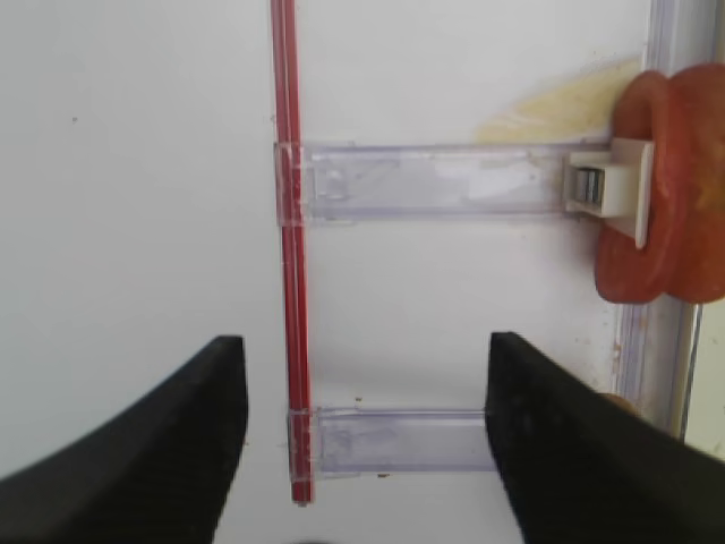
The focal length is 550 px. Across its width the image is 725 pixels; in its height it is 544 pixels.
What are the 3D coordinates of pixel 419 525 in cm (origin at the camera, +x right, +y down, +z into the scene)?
(3.1, 15.4, 30.8)

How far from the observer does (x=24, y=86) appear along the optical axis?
257 mm

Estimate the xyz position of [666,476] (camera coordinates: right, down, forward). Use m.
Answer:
(0.035, 0.027, 0.065)

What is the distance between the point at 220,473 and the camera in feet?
0.34

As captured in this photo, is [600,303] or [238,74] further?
[600,303]

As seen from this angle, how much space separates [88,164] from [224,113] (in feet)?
0.23

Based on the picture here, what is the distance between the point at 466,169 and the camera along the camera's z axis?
26.1 cm

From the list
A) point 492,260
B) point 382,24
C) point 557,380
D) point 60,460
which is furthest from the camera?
point 492,260

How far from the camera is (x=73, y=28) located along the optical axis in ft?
0.82

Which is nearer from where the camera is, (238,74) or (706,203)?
(706,203)

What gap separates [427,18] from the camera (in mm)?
246

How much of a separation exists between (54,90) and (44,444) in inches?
7.35

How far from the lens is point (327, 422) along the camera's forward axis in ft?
0.96

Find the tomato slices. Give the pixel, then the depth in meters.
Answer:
[663,186], 0.209 meters

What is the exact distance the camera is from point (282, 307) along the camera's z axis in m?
0.28

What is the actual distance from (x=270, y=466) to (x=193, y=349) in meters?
0.08

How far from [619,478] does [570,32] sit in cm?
22.6

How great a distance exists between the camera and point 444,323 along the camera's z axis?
279mm
